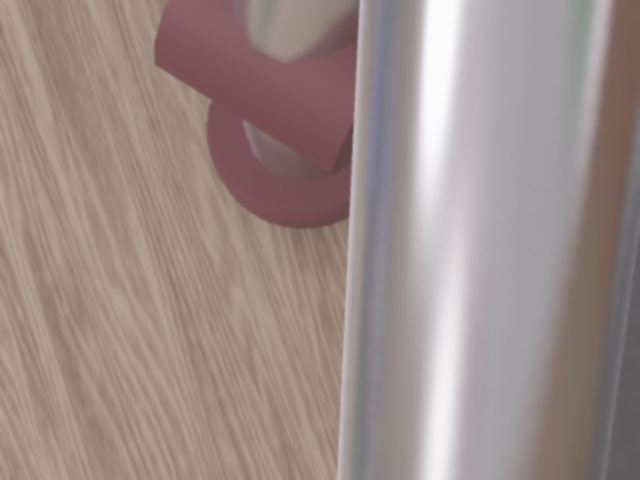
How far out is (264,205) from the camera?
2.030ft

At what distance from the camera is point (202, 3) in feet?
1.454

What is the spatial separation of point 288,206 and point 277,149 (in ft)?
0.223

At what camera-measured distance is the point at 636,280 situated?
1370mm

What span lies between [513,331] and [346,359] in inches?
1.89

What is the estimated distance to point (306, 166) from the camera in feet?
1.927

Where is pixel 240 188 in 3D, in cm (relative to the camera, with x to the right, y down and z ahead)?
(-4.5, -2.9, 62.0)

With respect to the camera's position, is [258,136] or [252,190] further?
[252,190]

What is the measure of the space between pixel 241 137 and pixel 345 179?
0.211 ft

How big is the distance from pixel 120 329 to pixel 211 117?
13.6cm

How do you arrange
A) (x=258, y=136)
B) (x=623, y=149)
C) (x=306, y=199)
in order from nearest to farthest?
1. (x=623, y=149)
2. (x=258, y=136)
3. (x=306, y=199)

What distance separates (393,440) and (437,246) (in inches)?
1.86

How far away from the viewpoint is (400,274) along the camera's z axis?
0.750 ft

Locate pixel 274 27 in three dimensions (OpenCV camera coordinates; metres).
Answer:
(-0.018, -0.083, 0.424)

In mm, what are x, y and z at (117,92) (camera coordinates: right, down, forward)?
(-123, -90, 665)

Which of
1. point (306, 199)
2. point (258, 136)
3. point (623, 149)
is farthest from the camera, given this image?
point (306, 199)

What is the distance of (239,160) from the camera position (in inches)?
24.51

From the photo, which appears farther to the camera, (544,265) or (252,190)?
(252,190)

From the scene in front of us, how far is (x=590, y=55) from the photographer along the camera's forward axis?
0.207 meters

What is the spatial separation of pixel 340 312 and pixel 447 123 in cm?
43.6

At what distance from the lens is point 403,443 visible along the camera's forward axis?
238 millimetres

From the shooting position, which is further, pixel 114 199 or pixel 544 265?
pixel 114 199

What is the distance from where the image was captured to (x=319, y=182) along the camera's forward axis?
62.0 centimetres
